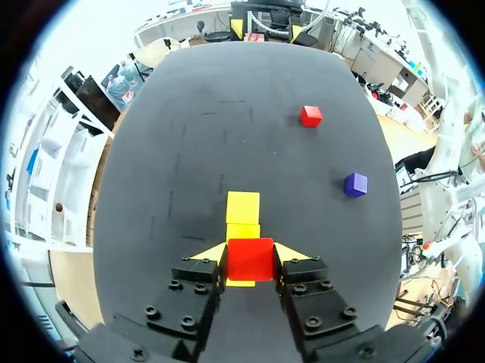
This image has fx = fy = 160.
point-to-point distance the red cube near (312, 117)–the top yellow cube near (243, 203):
21.3 centimeters
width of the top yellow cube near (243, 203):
3.1 centimeters
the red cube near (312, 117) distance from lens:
25.6 centimeters
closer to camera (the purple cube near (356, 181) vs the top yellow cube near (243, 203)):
The top yellow cube
